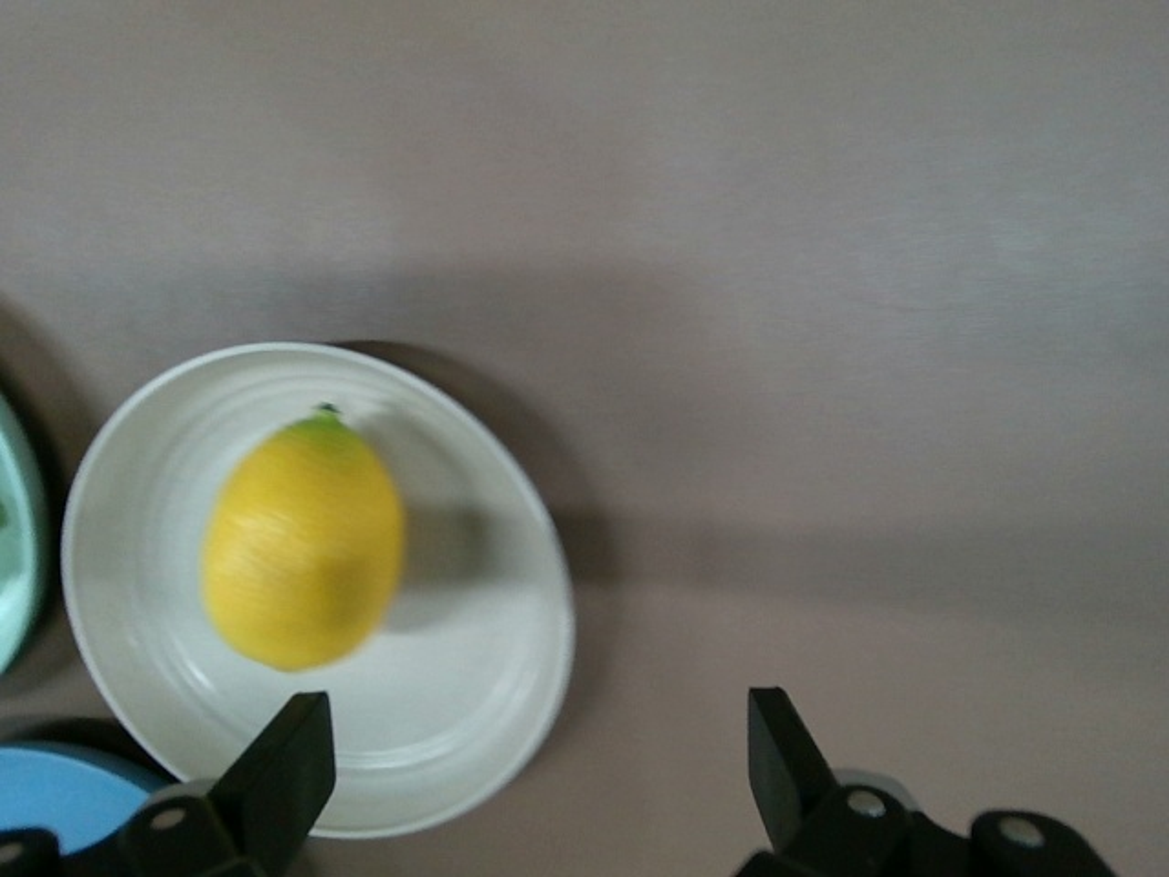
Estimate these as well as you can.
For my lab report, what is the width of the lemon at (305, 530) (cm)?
7.3cm.
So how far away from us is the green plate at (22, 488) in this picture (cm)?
26.9cm.
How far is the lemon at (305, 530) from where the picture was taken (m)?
0.218m.
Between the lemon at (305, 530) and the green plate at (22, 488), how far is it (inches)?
5.5in.
